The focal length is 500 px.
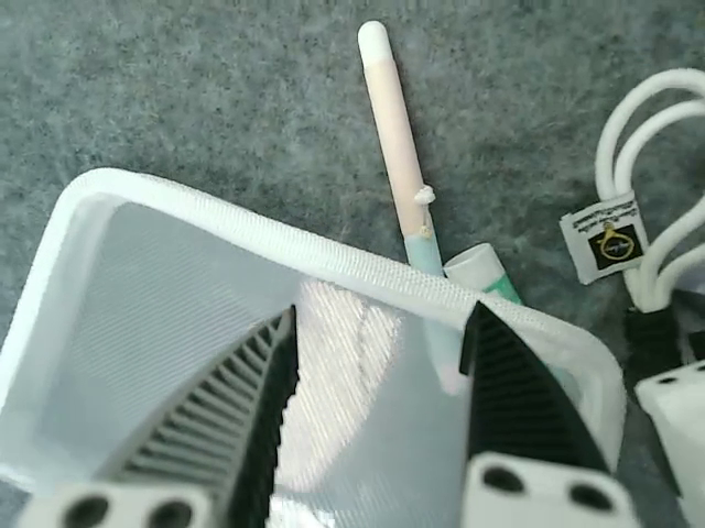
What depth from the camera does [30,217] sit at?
7.84 inches

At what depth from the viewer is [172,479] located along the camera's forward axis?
0.07 m

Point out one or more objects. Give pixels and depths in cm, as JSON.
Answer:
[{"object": "pastel pen", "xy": [396, 132], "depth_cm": 18.5}, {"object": "green-and-white tube", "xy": [481, 270], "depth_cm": 17.9}]

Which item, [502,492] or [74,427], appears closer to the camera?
[502,492]

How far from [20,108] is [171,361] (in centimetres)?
11.8

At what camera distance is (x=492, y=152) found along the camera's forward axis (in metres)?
0.19

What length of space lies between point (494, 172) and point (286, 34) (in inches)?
3.81

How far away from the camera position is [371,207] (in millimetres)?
196

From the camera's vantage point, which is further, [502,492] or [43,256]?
[43,256]

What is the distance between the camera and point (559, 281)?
0.648 ft

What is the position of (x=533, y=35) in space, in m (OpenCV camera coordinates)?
(0.071, -0.090, 0.194)

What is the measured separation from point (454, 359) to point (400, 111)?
0.310 ft

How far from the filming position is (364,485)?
0.20 m

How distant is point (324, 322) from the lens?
0.18 metres

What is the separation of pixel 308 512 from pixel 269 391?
13.0 cm

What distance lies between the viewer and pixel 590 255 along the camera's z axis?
0.20 metres

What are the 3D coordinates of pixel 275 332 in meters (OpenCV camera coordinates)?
(-0.017, 0.014, 0.108)
